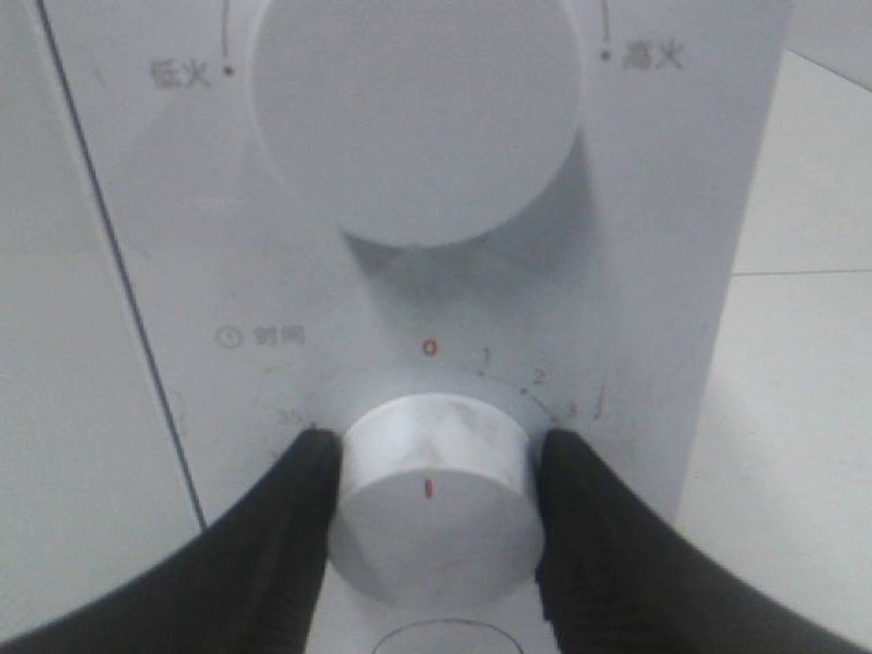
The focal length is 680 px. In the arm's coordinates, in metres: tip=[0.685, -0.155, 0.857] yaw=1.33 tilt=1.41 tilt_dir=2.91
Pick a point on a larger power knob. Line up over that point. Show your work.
Larger power knob: at (416, 115)
Where the gripper would land: (437, 479)
Error right in the image ~ -0.001 m
Error up in the image ~ -0.013 m, after correcting for the viewing angle (in raw pixels, the point is above the landing spot)
Image right, in the arm's axes = (cos(yaw), sin(yaw)) = (cos(1.33), sin(1.33)) = (0.238, 0.971)
Image up, in the arm's axes = (-sin(yaw), cos(yaw)) = (-0.971, 0.238)
Move = error right * image right + error up * image up = -0.001 * (0.238, 0.971) + (-0.013) * (-0.971, 0.238) = (0.012, -0.004) m
New position = tip + move = (0.685, -0.155) + (0.012, -0.004) = (0.697, -0.159) m
Distance to move = sqrt(0.012**2 + (-0.004)**2) = 0.013 m
Lined up before the move (within 0.02 m)? 0.013 < 0.02, so yes
